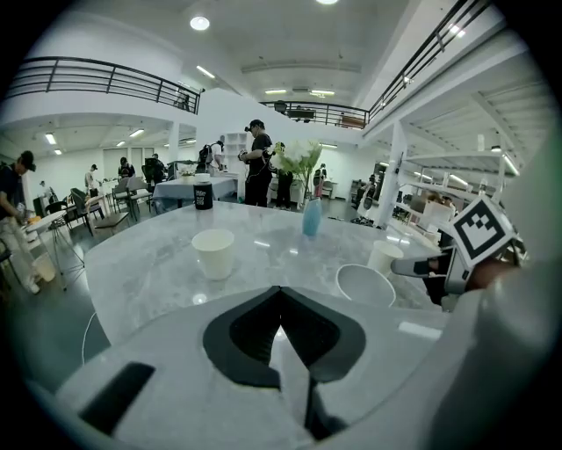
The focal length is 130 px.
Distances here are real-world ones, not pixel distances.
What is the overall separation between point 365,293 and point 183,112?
550.4cm

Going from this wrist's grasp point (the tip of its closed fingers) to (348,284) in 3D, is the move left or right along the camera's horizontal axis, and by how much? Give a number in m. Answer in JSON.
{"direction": "right", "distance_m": 0.086}

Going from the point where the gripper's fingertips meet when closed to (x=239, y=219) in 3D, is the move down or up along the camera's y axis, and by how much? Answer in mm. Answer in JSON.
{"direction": "up", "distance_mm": 61}

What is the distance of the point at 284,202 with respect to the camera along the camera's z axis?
10.037 ft

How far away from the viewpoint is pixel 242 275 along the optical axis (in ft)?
0.780

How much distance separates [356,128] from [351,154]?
102.0cm

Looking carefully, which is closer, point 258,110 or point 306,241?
point 306,241

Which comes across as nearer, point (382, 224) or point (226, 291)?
point (226, 291)

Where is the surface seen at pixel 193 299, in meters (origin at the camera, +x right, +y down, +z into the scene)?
(-0.138, 0.123, 0.170)

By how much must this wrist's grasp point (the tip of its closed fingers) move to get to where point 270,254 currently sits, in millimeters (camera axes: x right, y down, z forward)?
(-32, 26, 203)

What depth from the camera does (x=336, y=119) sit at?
4.036 m

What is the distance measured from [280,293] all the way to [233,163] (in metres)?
4.125

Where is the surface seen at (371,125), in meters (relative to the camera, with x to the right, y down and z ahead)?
(2.710, -2.900, 3.027)

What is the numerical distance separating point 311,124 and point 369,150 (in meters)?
2.550

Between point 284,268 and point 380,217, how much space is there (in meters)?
2.993

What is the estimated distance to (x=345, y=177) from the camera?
5.016 metres

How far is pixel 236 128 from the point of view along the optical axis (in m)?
3.252

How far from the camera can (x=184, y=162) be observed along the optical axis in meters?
2.906

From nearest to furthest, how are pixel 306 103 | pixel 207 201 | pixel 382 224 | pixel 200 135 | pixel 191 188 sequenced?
pixel 207 201
pixel 191 188
pixel 382 224
pixel 200 135
pixel 306 103

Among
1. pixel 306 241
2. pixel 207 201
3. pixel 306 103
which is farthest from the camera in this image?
pixel 306 103

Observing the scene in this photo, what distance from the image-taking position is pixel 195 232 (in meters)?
0.361

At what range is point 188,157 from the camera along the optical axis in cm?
414.1

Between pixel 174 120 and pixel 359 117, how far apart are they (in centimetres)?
630.6

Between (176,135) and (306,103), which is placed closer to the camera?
(176,135)

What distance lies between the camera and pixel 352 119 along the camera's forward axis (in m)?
3.911

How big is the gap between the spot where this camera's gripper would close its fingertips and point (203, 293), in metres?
0.168

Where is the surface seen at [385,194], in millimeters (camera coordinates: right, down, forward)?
(2143, -550, 2306)
